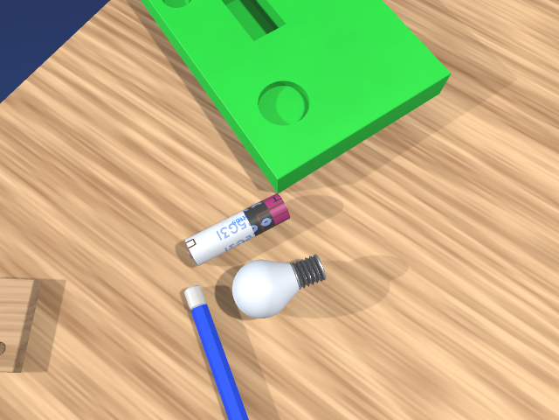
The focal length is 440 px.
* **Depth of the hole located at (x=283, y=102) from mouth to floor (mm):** 6 millimetres
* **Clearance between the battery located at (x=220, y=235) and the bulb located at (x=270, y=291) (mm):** 16 millimetres
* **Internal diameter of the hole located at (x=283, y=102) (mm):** 34 millimetres
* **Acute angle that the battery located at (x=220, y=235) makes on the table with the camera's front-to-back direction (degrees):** 62 deg
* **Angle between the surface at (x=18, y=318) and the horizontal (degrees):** 0 deg
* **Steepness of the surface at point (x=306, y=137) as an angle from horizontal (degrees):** 0 deg
